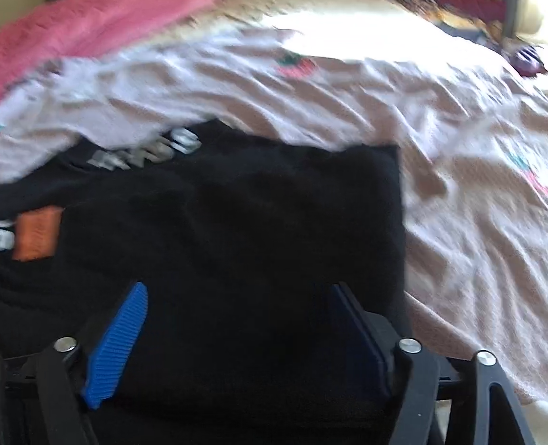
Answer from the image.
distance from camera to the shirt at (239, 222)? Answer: 16.7 cm
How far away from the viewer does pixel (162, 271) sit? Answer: 15.1 cm
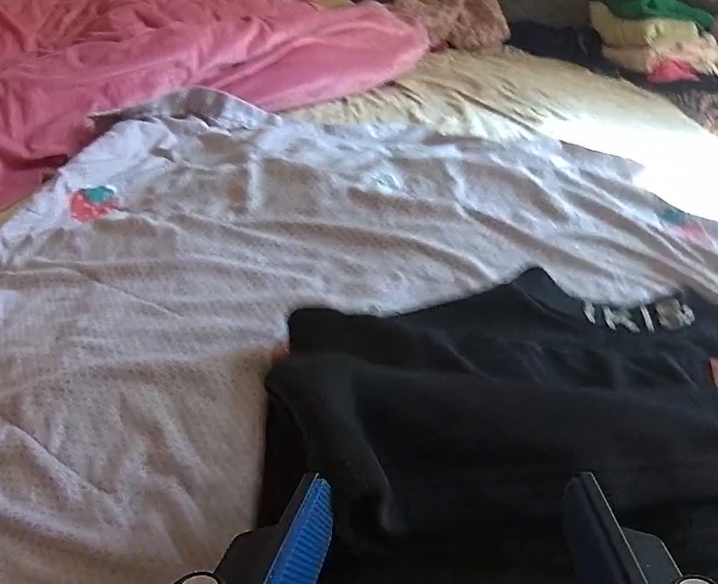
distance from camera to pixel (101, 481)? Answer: 20.8 cm
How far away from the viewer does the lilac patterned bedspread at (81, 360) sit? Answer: 26.9 cm
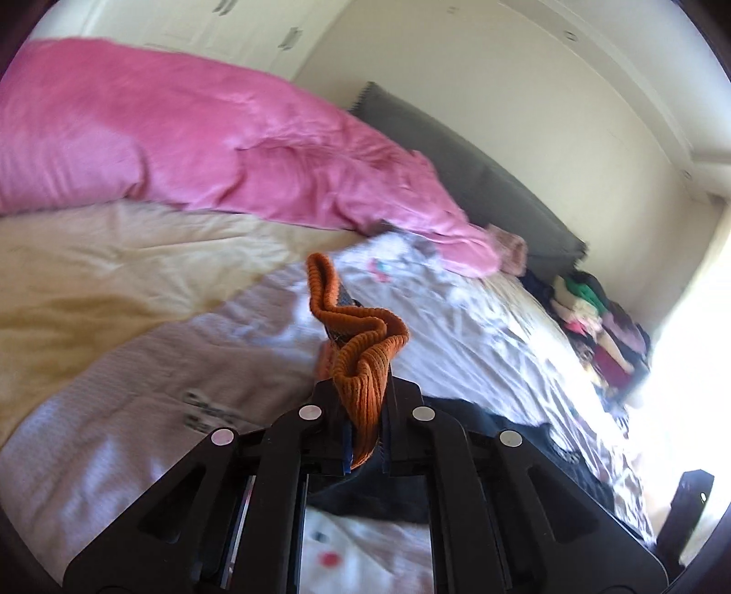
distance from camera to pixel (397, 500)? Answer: 16.1 cm
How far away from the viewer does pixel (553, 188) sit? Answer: 183.0 cm
